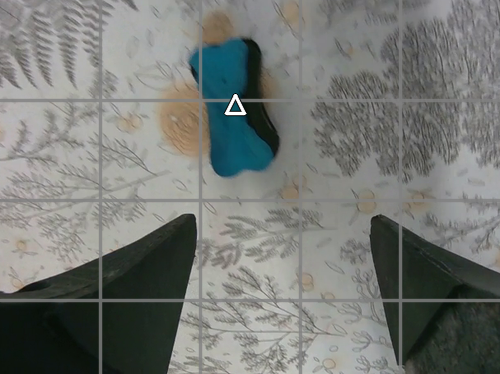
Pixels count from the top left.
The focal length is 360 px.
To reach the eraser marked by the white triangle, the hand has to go left.
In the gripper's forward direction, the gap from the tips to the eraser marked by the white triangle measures 7.4cm.
